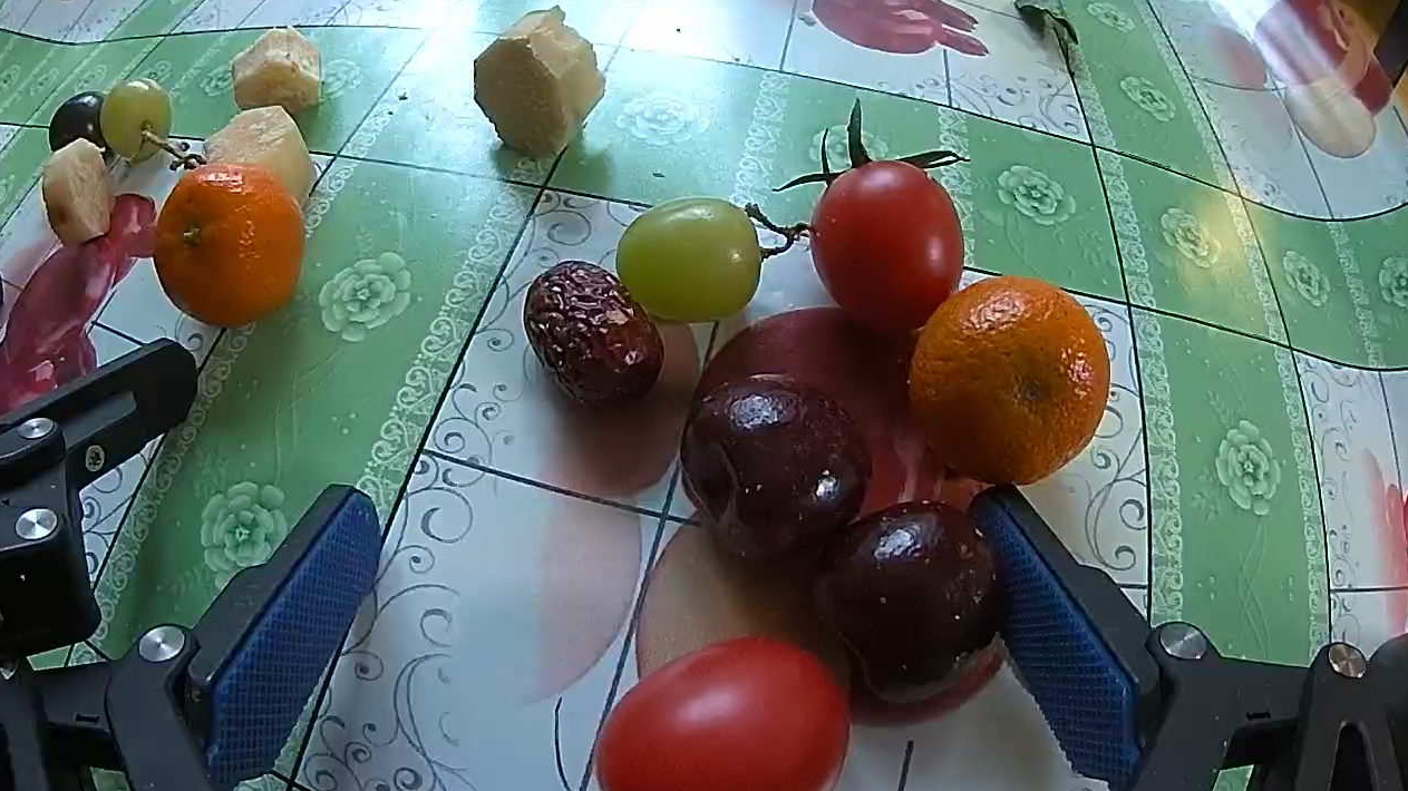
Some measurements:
Quick check: is the wrinkly red date too wide for fingers that open to 0.04 meters? Write 1 for yes and 0 for no.
=> 0
Taking the wrinkly red date as the fixed target, in which direction, right or left, must the stemmed tomato at [886, 245] travel within the frame?
=> left
i need to know: does the stemmed tomato at [886, 245] go farther from the camera or closer to the camera when it's moved to the red tomato at [721, 749]?
=> closer
Seen from the camera, does the wrinkly red date appear farther or closer than the red tomato at [721, 749]?
=> farther
Toward the stemmed tomato at [886, 245] in the image: is the red tomato at [721, 749] moved up or down?
=> up
Vertically in the image, from the wrinkly red date to the red tomato at [721, 749]: up or down?
=> down
